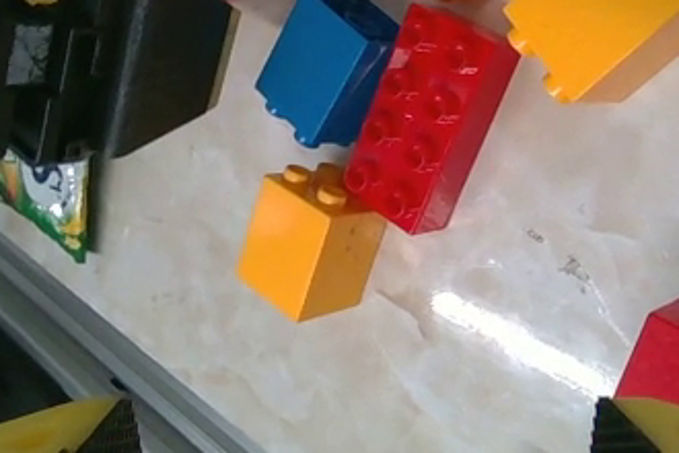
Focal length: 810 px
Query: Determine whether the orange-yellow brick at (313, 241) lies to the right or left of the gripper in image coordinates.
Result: left
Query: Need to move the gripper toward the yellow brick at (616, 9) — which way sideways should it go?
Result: right
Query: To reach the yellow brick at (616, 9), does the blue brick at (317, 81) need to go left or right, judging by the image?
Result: right
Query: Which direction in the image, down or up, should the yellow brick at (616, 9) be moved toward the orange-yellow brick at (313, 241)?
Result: down
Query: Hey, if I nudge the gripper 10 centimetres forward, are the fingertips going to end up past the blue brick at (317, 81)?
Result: no
